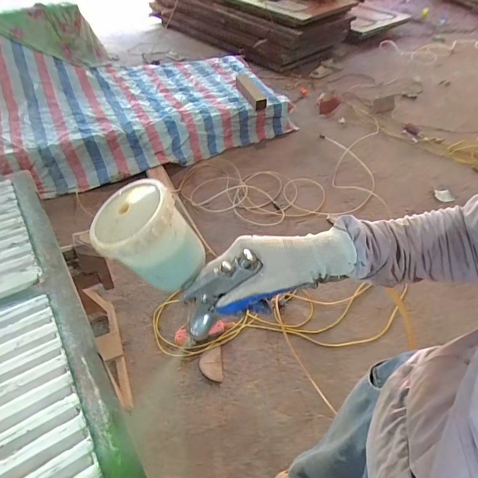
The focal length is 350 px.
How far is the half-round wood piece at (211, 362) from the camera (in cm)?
139.0
